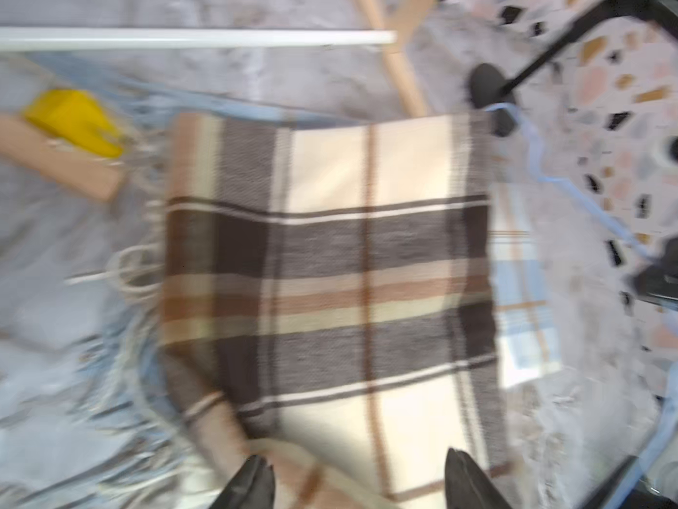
For the yellow block @ 63,113 to end up at the brown plaid scarf @ 326,325, does it shift right or left? right
Is the yellow block @ 63,113 less than 0.7 in wide? Yes or no? no
The yellow block @ 63,113 is the goal: which vertical direction on screen gets the brown plaid scarf @ 326,325 there? up
